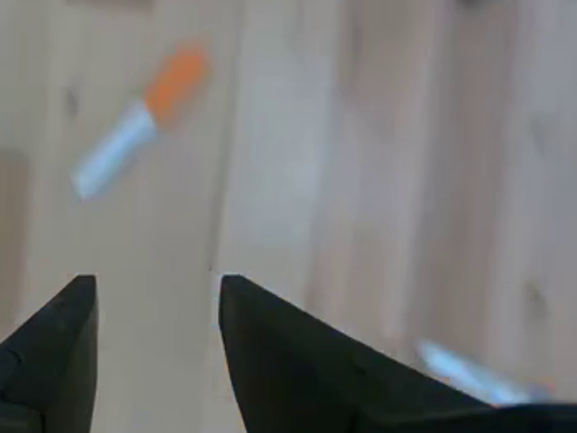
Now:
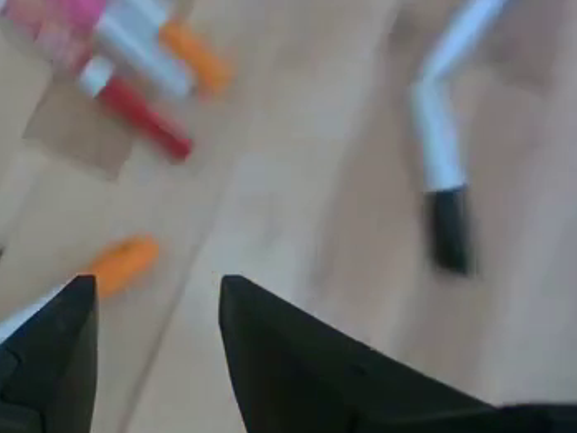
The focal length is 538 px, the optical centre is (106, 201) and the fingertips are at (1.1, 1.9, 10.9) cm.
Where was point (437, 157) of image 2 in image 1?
out of view
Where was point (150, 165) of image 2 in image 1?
out of view
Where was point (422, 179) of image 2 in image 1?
out of view
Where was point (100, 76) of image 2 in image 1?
out of view
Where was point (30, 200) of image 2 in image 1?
[84, 51]
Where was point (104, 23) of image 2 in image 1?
out of view
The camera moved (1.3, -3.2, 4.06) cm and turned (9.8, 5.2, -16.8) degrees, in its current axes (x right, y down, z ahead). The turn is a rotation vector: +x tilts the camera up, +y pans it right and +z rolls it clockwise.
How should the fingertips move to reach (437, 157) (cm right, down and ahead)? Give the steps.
Match in image 1: out of view, so can't triangulate
Estimated depth ~ 22.9 cm
Right of the camera = (x - centre x) * depth / focal length = (437 - 106) * 22.9 / 538 = 14.1 cm
Down from the camera = (y - centre y) * depth / focal length = (157 - 201) * 22.9 / 538 = -1.9 cm
From the fingertips = (right, down, depth) - fingertips = (14.1, -1.9, 22.9) - (1.1, 1.9, 10.9) = (13.0, -3.8, 12.0) cm
Between the fingers? no
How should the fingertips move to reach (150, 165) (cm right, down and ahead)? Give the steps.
Match in image 1: out of view, so can't triangulate
Estimated depth ~ 23.5 cm
Right of the camera = (x - centre x) * depth / focal length = (150 - 106) * 23.5 / 538 = 1.9 cm
Down from the camera = (y - centre y) * depth / focal length = (165 - 201) * 23.5 / 538 = -1.6 cm
From the fingertips = (right, down, depth) - fingertips = (1.9, -1.6, 23.5) - (1.1, 1.9, 10.9) = (0.8, -3.5, 12.6) cm
Between the fingers? no
